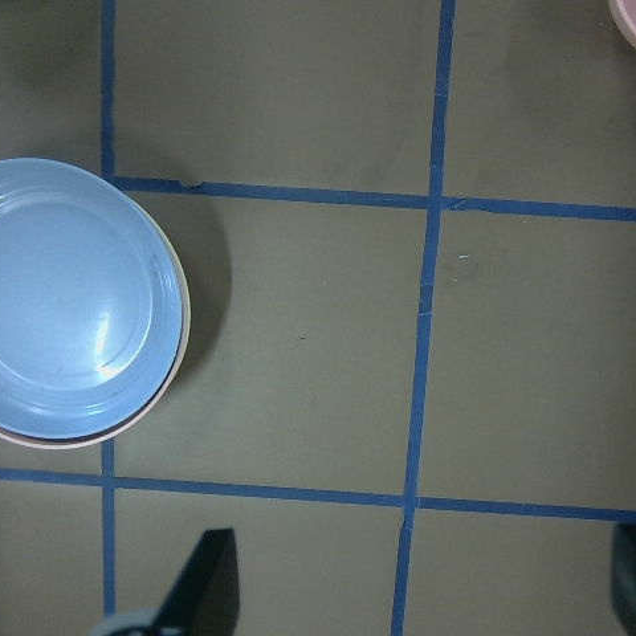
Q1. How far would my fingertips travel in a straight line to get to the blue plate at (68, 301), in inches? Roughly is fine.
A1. 16

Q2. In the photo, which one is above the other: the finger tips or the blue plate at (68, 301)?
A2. the blue plate at (68, 301)

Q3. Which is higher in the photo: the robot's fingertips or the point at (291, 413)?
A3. the point at (291, 413)

